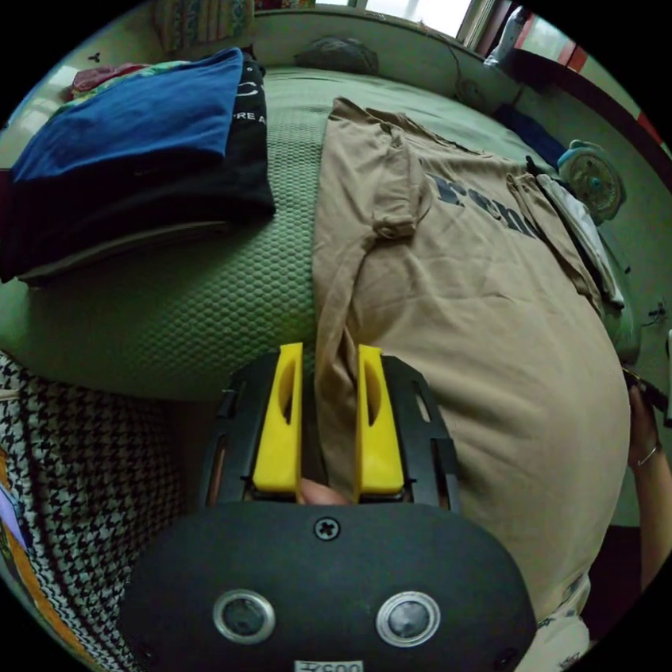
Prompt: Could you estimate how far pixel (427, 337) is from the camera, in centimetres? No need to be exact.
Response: 22 centimetres.

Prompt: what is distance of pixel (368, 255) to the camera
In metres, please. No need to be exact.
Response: 0.25 metres.

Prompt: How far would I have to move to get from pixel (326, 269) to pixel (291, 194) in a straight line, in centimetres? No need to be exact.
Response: 13 centimetres.

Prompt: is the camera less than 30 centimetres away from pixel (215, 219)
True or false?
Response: True.

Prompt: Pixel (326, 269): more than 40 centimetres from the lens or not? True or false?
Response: False.

